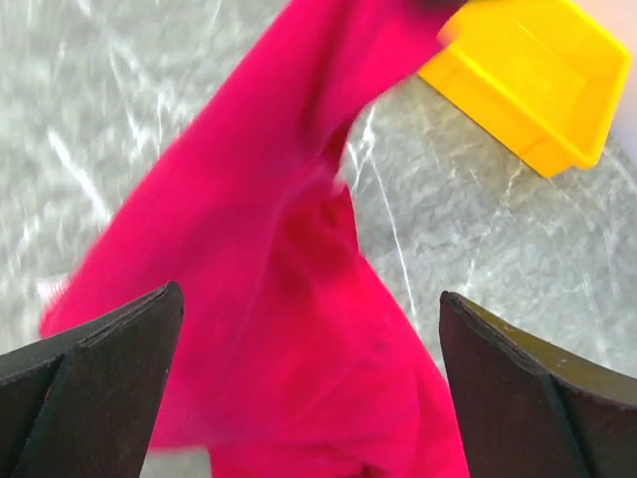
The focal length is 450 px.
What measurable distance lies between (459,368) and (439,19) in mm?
94

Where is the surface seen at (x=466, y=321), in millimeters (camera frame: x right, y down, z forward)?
(40, 22, 121)

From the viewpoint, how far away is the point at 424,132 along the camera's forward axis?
1.651ft

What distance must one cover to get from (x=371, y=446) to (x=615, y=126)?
585mm

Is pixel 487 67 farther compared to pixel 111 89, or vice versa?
pixel 487 67

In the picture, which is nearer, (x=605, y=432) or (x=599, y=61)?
(x=605, y=432)

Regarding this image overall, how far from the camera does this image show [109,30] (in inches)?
16.54

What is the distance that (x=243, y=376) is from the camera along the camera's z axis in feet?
0.965

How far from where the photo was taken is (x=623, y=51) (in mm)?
590

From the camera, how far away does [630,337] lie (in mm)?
494

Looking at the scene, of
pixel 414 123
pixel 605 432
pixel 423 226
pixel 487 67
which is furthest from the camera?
pixel 487 67

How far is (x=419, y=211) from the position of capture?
1.509 ft

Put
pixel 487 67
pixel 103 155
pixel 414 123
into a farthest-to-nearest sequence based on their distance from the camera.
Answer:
pixel 487 67 → pixel 414 123 → pixel 103 155

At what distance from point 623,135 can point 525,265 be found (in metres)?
0.308

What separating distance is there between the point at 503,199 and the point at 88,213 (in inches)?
16.38

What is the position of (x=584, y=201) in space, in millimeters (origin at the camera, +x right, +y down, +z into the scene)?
(329, -46, 551)

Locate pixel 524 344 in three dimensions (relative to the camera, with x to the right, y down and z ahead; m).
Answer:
(0.045, 0.023, 0.097)

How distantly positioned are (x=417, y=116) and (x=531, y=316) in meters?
0.248

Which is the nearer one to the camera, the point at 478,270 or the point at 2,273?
the point at 2,273

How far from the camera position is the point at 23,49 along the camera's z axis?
15.20 inches

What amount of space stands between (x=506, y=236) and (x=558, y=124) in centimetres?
21.1

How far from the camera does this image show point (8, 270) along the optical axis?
321mm

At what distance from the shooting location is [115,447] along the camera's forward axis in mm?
105
